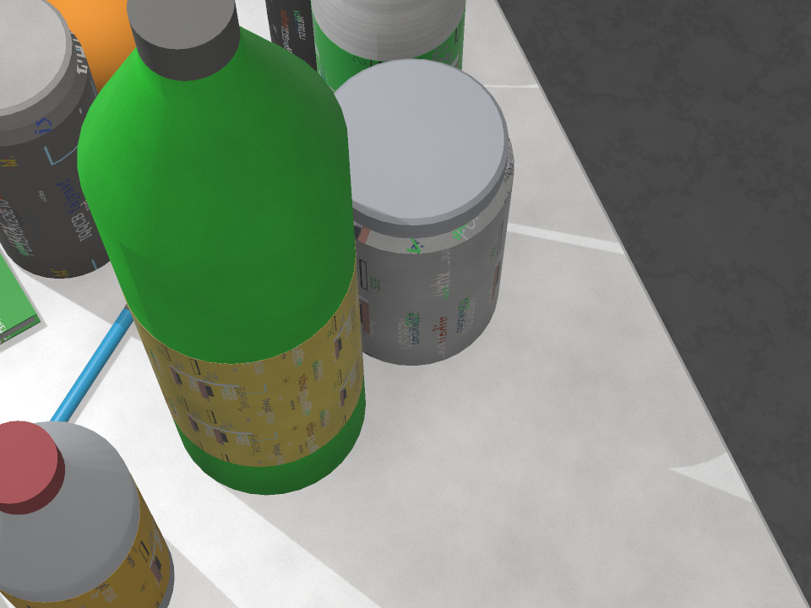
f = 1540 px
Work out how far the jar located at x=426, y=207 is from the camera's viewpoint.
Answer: 0.593 m.
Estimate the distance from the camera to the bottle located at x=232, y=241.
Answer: 0.476 m.
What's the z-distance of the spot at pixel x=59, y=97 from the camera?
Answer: 0.616 m.
